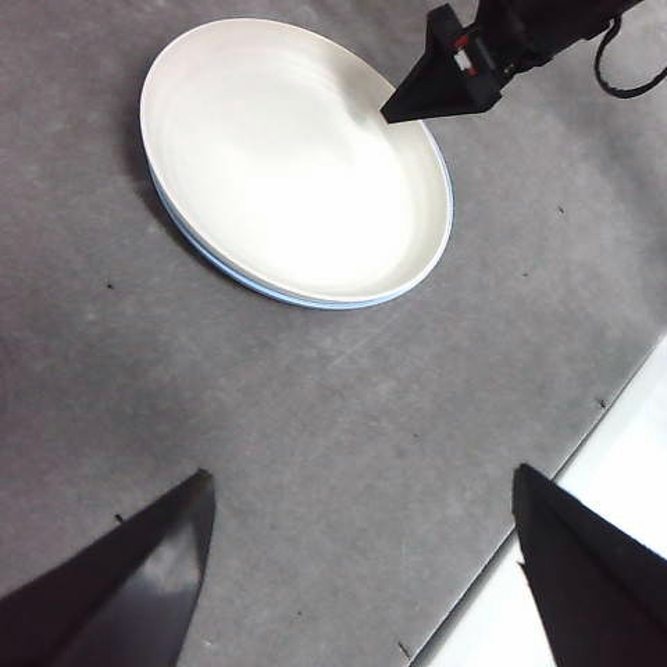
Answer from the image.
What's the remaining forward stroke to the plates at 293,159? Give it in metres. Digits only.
0.329
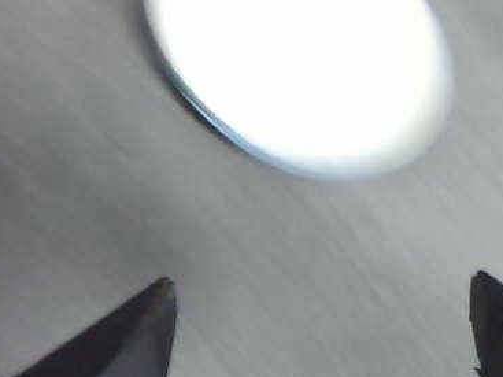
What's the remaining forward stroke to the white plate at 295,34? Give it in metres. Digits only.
0.333
